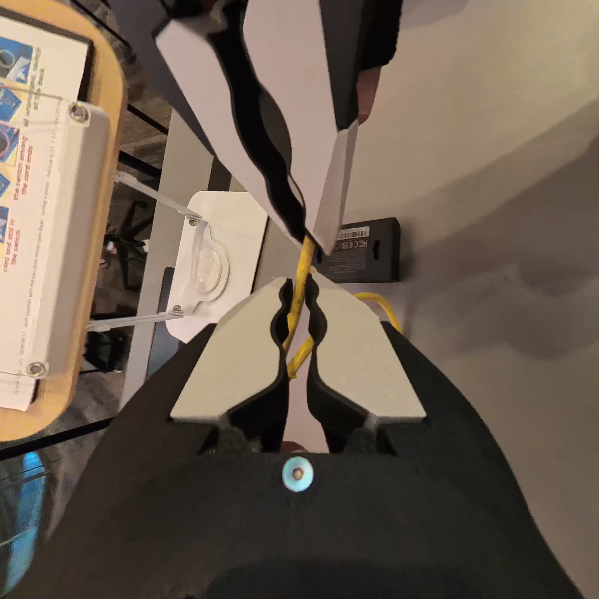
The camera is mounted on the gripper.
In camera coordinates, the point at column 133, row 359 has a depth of 0.458 m.
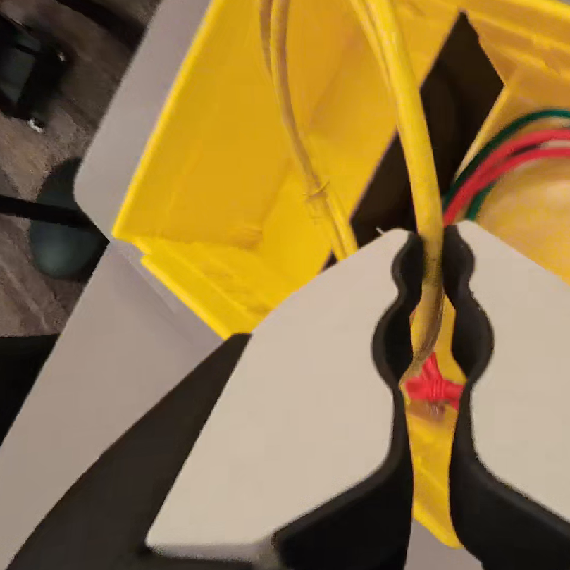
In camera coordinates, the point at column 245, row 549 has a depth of 0.066 m.
